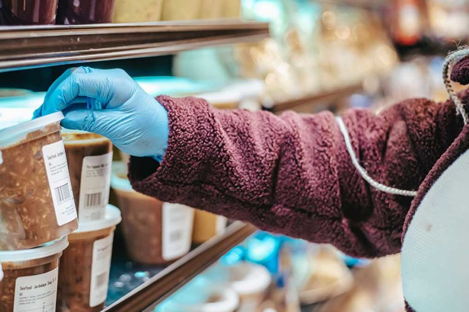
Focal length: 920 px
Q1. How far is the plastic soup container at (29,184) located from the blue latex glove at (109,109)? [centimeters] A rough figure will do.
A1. Somewhere around 14 cm.

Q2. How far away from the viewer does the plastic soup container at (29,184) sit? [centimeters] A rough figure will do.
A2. Roughly 100 cm from the viewpoint.

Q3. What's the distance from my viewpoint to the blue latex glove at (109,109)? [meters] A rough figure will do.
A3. Around 1.08 m.

